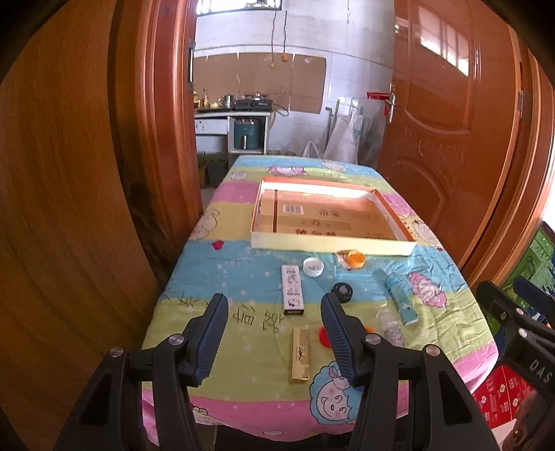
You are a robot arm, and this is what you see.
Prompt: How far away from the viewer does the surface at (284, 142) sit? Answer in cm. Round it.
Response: 207 centimetres from the camera.

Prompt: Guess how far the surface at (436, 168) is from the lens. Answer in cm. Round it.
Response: Close to 64 centimetres.

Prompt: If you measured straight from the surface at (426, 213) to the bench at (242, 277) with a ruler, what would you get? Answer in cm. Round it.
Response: About 84 centimetres, straight-line.

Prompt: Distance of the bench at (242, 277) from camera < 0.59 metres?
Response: Yes.

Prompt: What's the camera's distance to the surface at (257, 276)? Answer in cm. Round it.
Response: It's 30 centimetres away.

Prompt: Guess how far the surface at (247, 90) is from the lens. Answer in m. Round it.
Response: Its depth is about 1.76 metres.

